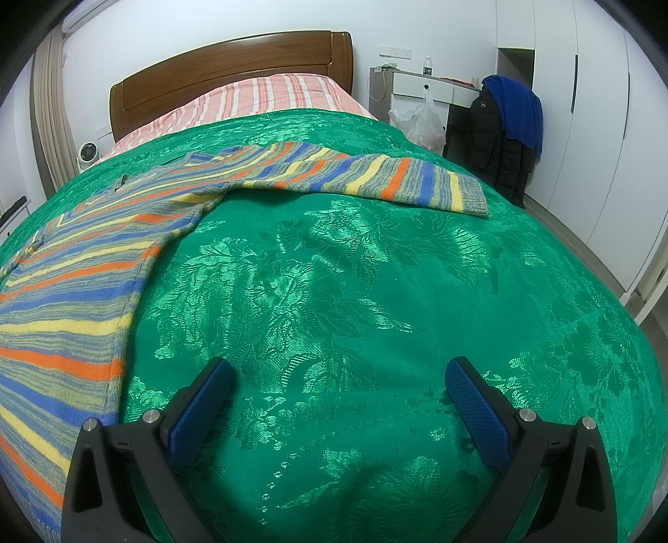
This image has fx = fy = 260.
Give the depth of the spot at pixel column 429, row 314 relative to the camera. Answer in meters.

0.123 m.

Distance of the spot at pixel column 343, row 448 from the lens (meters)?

0.081 m.

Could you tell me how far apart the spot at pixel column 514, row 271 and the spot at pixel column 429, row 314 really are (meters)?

0.070 m.

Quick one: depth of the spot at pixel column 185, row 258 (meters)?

0.157 m.

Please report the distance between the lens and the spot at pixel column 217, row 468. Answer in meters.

0.072 m.

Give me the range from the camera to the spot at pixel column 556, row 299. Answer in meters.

0.115 m.

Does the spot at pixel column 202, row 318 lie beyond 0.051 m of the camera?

Yes.

